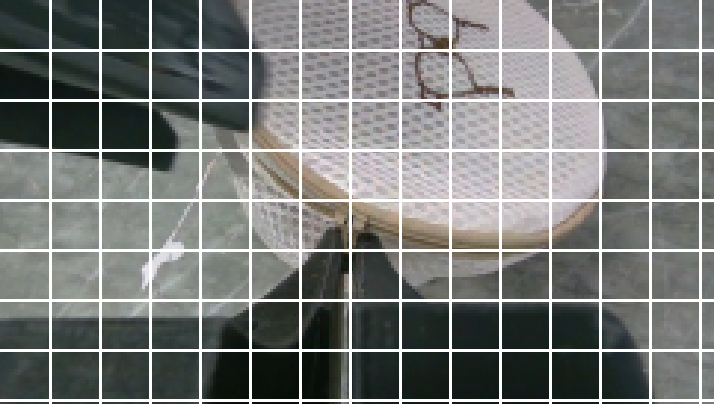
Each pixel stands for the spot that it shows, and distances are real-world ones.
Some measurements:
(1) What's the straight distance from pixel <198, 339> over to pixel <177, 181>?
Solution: 280 mm.
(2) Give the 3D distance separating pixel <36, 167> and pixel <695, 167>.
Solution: 411 mm.
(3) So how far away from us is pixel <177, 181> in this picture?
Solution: 293 mm.
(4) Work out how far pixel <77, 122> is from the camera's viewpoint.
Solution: 135 mm.
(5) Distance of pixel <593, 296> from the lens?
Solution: 248 mm.
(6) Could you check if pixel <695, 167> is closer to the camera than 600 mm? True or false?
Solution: True.
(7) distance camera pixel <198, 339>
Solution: 33 mm.
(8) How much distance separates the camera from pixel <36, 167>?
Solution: 307 mm.
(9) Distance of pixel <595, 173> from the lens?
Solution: 165 mm.
